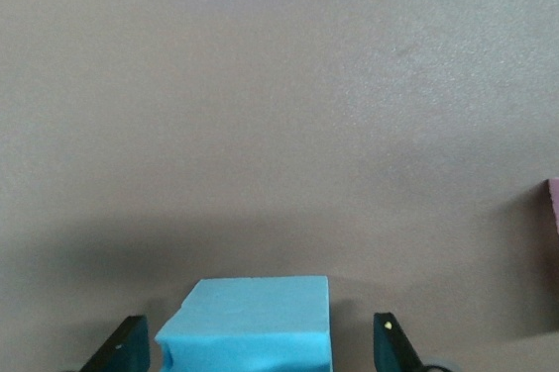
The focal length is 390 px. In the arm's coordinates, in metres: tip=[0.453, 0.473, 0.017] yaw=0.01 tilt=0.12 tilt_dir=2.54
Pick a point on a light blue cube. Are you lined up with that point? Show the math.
Light blue cube: at (247, 345)
Going straight down, the gripper lands at: (262, 318)
Offset right in the picture ~ 0.001 m
Offset up in the picture ~ 0.008 m, after correcting for the viewing angle (in raw pixels, the point is below the landing spot)
Picture right, in the arm's axes = (cos(yaw), sin(yaw)) = (cos(0.01), sin(0.01)) = (1.000, 0.010)
Picture up, in the arm's axes = (-sin(yaw), cos(yaw)) = (-0.010, 1.000)
Move = offset right * picture right + offset up * picture up = 0.001 * (1.000, 0.010) + 0.008 * (-0.010, 1.000) = (0.001, 0.008) m
Target = tip + move = (0.453, 0.473) + (0.001, 0.008) = (0.454, 0.481) m
Distance to move = sqrt(0.001**2 + 0.008**2) = 0.008 m
Lined up (within 0.02 m)? 0.008 < 0.02, so yes
